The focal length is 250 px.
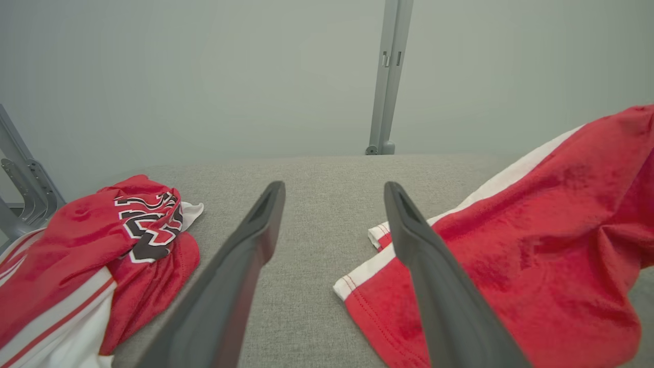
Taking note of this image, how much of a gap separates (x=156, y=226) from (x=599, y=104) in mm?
1231

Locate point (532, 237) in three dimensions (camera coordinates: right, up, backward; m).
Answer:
(0.164, -0.049, -0.195)

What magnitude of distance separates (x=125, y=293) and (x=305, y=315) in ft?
0.456

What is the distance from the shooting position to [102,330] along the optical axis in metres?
0.163

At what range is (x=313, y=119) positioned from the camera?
0.701m

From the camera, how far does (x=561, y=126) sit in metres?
0.816

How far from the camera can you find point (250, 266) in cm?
7.2

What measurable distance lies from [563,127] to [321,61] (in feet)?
2.768

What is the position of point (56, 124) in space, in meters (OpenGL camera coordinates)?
(-0.705, 0.135, -0.616)

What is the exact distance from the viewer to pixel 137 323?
18.4 centimetres

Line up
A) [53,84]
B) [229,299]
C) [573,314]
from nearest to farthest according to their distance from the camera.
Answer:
[229,299], [573,314], [53,84]

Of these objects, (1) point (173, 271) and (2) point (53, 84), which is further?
(2) point (53, 84)

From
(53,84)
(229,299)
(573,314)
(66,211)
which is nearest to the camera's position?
(229,299)

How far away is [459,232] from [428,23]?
1.958ft

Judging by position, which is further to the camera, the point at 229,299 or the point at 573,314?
the point at 573,314

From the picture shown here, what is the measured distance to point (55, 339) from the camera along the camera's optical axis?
0.148 m

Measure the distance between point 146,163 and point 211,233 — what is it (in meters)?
0.591

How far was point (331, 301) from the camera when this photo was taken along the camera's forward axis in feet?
0.697

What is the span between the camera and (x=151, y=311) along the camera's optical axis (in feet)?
0.626

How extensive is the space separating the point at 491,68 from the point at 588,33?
0.962 feet

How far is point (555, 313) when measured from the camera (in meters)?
0.178

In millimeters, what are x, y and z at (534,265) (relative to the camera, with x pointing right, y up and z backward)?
(168, -72, -198)

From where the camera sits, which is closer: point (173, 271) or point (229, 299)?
point (229, 299)
